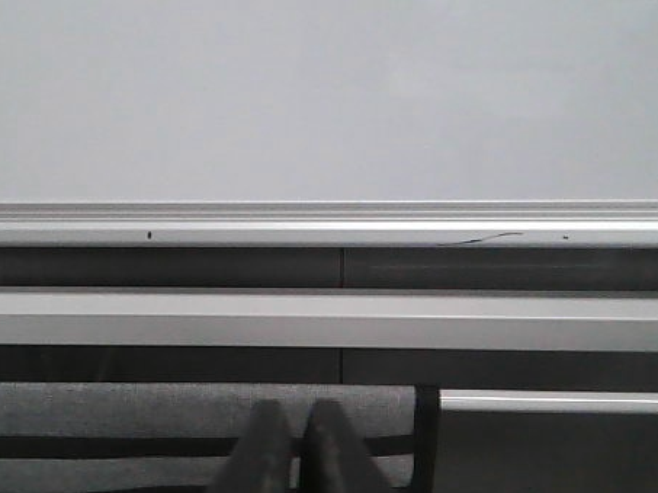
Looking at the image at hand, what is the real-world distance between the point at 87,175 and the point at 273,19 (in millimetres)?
98

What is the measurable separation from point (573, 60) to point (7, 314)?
25.5 cm

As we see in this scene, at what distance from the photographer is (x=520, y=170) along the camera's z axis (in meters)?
0.28

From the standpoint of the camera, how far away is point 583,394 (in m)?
0.35

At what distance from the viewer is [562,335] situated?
1.048 feet

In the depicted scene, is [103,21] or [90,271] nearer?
[103,21]

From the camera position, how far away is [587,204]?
28.5cm

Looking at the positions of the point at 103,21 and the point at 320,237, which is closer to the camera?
the point at 103,21

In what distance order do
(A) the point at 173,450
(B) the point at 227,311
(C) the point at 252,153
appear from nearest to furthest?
(C) the point at 252,153
(B) the point at 227,311
(A) the point at 173,450

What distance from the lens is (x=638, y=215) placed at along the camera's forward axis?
0.944 feet

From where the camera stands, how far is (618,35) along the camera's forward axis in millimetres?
248

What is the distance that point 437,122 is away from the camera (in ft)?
0.88

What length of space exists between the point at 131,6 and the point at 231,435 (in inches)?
8.39

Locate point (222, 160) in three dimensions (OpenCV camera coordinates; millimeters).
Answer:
(-41, -33, 277)

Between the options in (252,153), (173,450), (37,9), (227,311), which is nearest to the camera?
(37,9)

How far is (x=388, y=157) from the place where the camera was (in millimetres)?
275

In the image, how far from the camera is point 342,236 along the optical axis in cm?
29.1

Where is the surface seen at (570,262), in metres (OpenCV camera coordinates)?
(0.101, 0.007, 0.307)

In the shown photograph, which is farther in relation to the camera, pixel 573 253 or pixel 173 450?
pixel 173 450

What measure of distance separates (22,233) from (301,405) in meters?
0.15

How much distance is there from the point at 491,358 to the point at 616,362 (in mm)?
57

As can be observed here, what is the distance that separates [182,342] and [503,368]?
0.15 metres

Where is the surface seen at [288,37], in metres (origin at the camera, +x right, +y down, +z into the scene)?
(-0.014, -0.073, 0.250)
